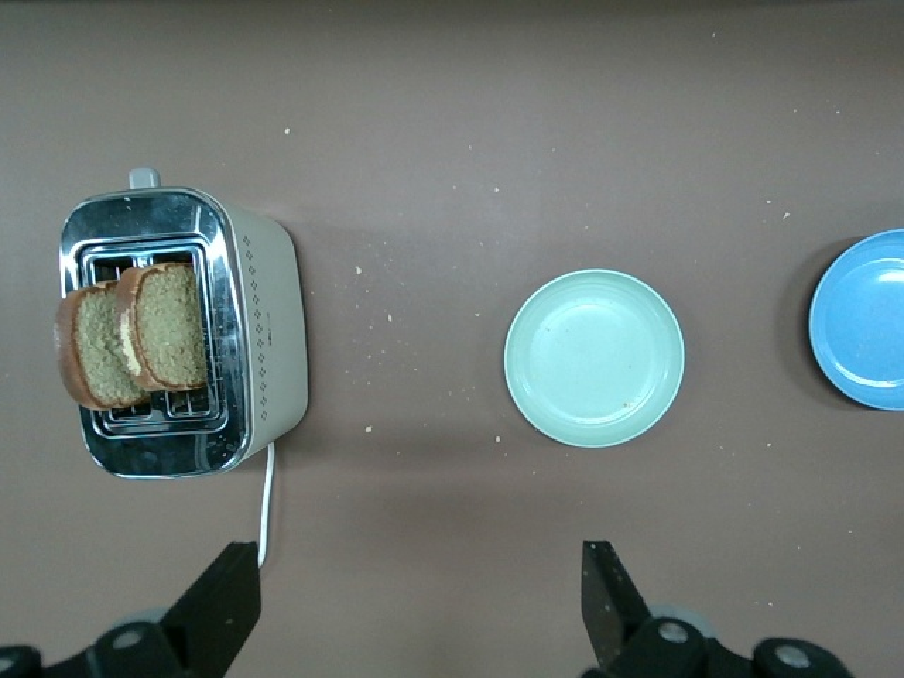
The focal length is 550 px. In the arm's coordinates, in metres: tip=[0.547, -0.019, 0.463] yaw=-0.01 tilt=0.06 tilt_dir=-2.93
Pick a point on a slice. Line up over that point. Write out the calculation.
Slice: at (158, 310)
Where the gripper would land: (470, 357)
Offset right in the picture ≈ -0.244 m
Offset up in the picture ≈ 0.068 m
Picture right, in the arm's axes = (cos(yaw), sin(yaw)) = (cos(-0.01), sin(-0.01)) = (1.000, -0.010)
Picture up, in the arm's axes = (-sin(yaw), cos(yaw)) = (0.010, 1.000)
Move = offset right · picture right + offset up · picture up = -0.244 · (1.000, -0.010) + 0.068 · (0.010, 1.000) = (-0.243, 0.070) m
Goal = tip + move = (0.547, -0.019) + (-0.243, 0.070) = (0.304, 0.051) m
Length of the move = √((-0.243)² + 0.070²) = 0.253 m
Lined up before moving (within 0.02 m)? 0.253 ≥ 0.02, so no
